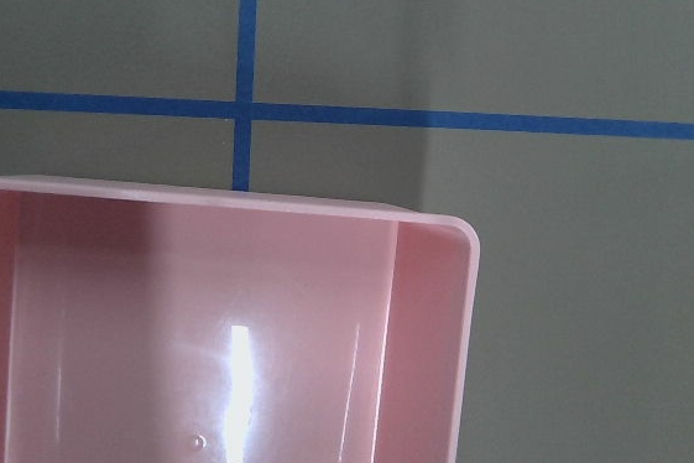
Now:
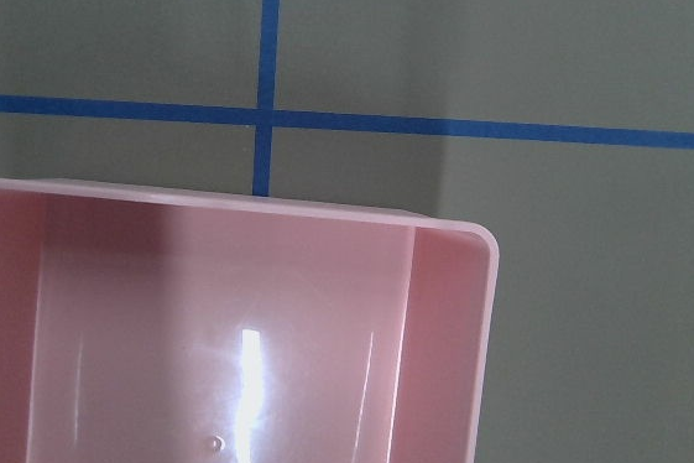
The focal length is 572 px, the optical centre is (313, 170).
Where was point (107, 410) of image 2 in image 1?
[86, 410]
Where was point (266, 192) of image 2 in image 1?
[246, 187]
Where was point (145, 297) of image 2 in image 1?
[124, 295]
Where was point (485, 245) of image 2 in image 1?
[466, 239]
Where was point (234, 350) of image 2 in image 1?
[215, 348]
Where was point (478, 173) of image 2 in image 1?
[461, 166]
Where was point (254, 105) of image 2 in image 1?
[232, 98]
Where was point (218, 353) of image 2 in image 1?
[199, 351]
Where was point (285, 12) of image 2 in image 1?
[263, 3]
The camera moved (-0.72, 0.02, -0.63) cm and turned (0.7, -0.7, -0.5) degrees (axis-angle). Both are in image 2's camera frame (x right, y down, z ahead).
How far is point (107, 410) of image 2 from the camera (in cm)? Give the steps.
In image 1: (86, 410)
Lens distortion: small
With the camera's turn undone = (86, 410) rotated by (-0.7, 0.7, 0.5) degrees = (91, 415)
Disparity in x = 91 - 107 = -16 px
Pixels from centre = 91 - 313 = -222 px
Depth = (focal length * move right - pixels from centre * move ahead) / disparity = (572 * (-0.72) - (-222) * (-0.63)) / (-16) = (-411.84 - 139.86) / (-16) = -551.7 / (-16) = 34.5 cm
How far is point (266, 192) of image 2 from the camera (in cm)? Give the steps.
In image 1: (246, 187)
Lens distortion: small
With the camera's turn undone = (246, 187) rotated by (-0.7, 0.7, 0.5) degrees = (253, 193)
Disparity in x = 253 - 266 = -13 px
Pixels from centre = 253 - 313 = -60 px
Depth = (focal length * move right - pixels from centre * move ahead) / disparity = (572 * (-0.72) - (-60) * (-0.63)) / (-13) = (-411.84 - 37.8) / (-13) = -449.64 / (-13) = 34.6 cm
